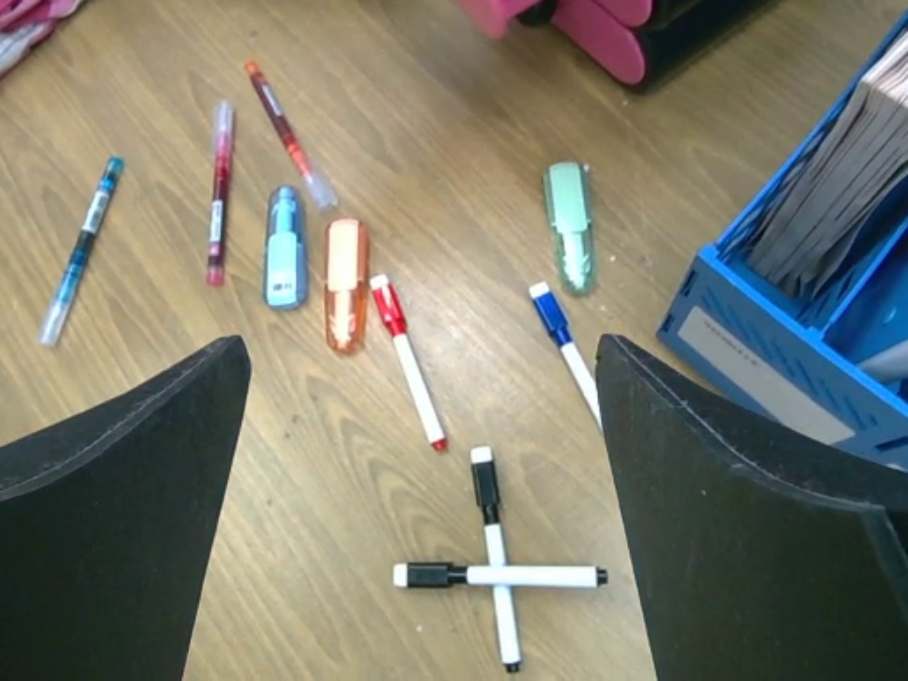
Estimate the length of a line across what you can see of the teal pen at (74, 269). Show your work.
Actual span ~ 14.2 cm
Endpoints: (44, 345), (119, 158)
Apparent span = sqrt((119 - 44)**2 + (345 - 158)**2) = 201 px
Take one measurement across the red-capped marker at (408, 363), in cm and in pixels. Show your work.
Actual span ~ 11.1 cm
Endpoints: (378, 276), (438, 450)
Apparent span = sqrt((438 - 378)**2 + (450 - 276)**2) = 184 px
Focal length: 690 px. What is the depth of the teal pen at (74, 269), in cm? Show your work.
Depth = focal length * actual span / apparent span = 690 * 14.2 / 201 = 48.7 cm
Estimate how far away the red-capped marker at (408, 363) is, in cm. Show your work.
Depth = focal length * actual span / apparent span = 690 * 11.1 / 184 = 41.6 cm
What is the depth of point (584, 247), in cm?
42.3
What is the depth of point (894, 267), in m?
0.295
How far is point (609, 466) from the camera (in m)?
0.383
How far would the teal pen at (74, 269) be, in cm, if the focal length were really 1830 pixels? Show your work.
Depth = focal length * actual span / apparent span = 1830 * 14.2 / 201 = 129.3 cm
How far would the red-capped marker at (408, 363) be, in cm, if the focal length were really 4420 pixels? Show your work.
Depth = focal length * actual span / apparent span = 4420 * 11.1 / 184 = 266.6 cm
